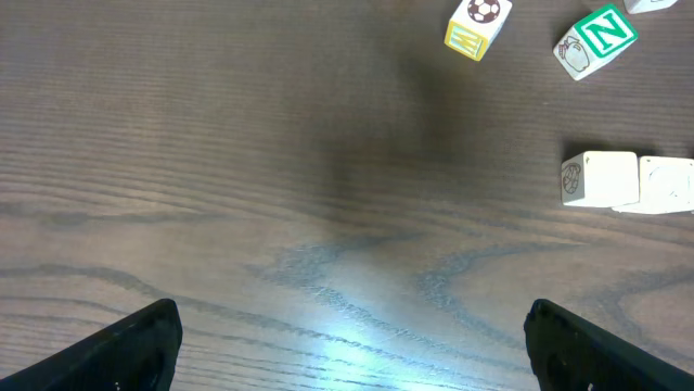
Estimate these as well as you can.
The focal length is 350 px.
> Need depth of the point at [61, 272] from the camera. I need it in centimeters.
around 27.3 cm
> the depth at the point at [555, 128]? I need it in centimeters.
around 24.4 cm
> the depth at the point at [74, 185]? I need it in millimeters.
around 282 mm
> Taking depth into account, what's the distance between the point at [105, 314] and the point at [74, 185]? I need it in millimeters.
around 107 mm
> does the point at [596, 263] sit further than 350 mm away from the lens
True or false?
false
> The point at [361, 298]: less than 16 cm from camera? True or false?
false
